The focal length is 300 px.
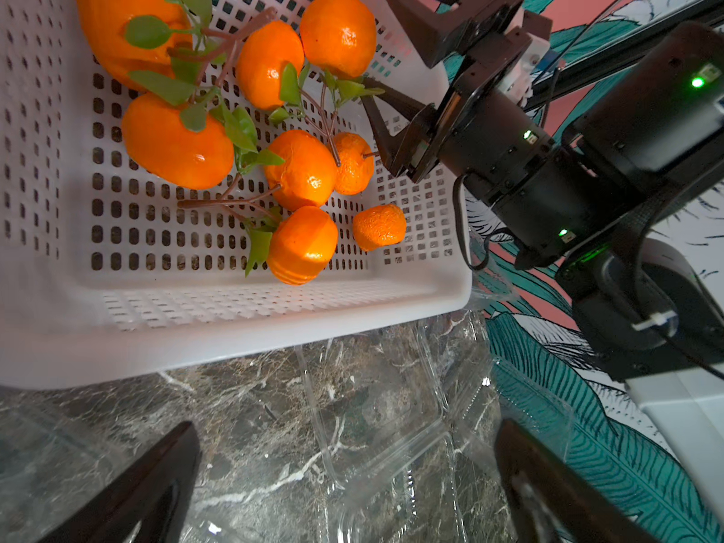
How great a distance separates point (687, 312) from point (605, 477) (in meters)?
0.56

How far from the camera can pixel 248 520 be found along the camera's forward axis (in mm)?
235

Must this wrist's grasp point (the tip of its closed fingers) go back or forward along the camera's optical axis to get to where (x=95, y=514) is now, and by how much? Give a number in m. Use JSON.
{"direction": "back", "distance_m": 0.037}

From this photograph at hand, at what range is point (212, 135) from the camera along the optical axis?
17.7 cm

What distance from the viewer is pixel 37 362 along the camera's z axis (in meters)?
0.09

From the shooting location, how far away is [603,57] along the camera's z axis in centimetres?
49.1

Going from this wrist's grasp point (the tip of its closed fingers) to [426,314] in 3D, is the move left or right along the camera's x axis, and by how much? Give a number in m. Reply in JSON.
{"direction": "right", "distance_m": 0.058}

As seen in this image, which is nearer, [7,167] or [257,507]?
[7,167]

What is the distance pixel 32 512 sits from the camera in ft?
0.50

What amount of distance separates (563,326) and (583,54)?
425mm

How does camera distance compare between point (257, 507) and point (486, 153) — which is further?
point (257, 507)

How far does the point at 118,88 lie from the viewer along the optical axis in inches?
7.70

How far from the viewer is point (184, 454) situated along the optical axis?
0.278ft

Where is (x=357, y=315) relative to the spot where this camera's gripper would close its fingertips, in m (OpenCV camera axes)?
(0.002, -0.022, 0.098)

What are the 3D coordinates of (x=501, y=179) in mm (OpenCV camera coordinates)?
(94, -59, 212)

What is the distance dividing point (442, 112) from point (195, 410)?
0.26 m

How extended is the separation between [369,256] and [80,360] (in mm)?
289

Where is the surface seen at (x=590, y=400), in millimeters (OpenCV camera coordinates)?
(402, 214, 572)

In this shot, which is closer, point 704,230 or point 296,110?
point 296,110

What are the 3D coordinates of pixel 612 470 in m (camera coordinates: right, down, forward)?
(0.429, 0.321, 0.562)

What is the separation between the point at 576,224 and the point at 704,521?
60.2 cm

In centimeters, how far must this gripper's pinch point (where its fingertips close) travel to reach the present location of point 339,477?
25.1

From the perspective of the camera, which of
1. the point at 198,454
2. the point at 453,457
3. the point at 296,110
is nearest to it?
the point at 198,454

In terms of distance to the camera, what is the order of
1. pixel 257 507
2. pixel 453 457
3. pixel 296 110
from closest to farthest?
1. pixel 257 507
2. pixel 296 110
3. pixel 453 457

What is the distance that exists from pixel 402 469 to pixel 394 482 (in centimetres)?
1.7

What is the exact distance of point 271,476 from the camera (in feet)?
0.83

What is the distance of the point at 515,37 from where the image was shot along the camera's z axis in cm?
19.8
